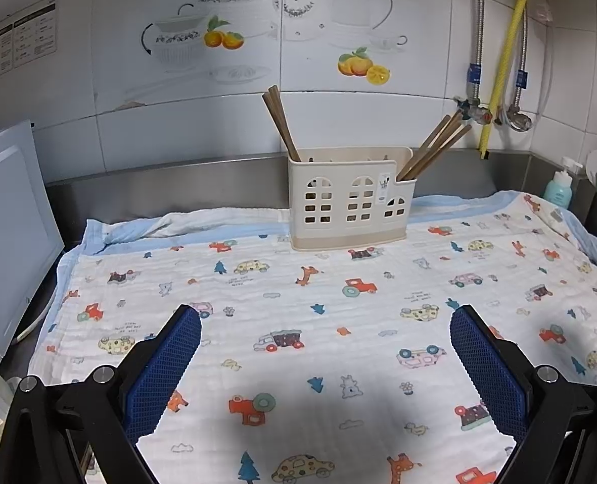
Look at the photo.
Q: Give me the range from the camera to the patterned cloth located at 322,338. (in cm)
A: That's 33.5 cm.
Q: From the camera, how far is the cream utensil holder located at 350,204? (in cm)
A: 44.3 cm, roughly.
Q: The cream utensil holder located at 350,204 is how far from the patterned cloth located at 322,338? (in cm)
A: My estimate is 20.0 cm.
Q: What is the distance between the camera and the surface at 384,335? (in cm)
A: Roughly 33.4 cm from the viewpoint.
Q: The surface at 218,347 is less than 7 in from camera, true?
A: No.
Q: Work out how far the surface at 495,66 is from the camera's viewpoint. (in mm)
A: The surface at 495,66 sits about 495 mm away.
